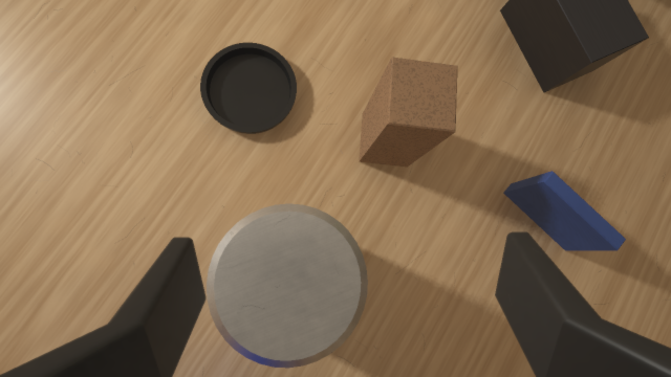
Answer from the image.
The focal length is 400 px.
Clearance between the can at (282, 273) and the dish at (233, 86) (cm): 7
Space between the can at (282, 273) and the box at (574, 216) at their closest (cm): 14
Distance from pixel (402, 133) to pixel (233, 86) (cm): 14
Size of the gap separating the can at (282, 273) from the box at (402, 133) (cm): 6
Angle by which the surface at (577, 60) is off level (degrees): 90
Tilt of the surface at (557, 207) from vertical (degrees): 0
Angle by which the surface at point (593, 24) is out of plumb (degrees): 90
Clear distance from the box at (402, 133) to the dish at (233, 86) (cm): 5
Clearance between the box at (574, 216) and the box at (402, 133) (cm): 8
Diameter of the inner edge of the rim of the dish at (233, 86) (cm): 6
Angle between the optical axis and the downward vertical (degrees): 11
